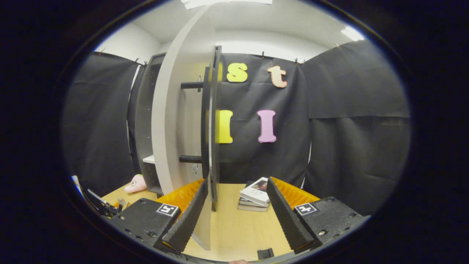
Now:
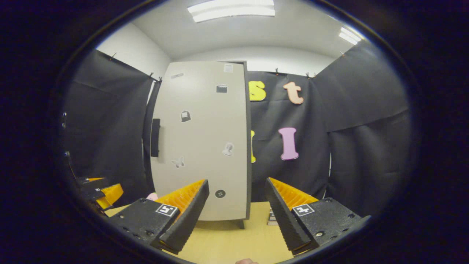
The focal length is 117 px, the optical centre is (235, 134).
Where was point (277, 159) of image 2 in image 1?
[254, 141]
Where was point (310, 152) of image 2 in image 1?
[289, 137]
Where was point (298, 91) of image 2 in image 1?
[282, 75]
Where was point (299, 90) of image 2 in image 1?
[284, 74]
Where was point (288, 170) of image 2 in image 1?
[265, 153]
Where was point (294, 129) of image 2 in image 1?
[273, 113]
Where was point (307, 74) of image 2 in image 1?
[295, 60]
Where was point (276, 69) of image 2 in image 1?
[262, 53]
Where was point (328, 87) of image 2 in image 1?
[315, 74]
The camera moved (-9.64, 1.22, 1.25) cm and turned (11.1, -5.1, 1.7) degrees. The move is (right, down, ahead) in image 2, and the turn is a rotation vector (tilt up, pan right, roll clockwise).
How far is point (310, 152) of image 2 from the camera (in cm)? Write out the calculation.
Match in image 1: (289, 137)
Lens distortion: too large to triangulate
Depth by eye ≈ 82.5 cm
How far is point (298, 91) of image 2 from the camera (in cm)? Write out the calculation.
Match in image 1: (282, 75)
Lens distortion: too large to triangulate
Depth by eye ≈ 89.8 cm
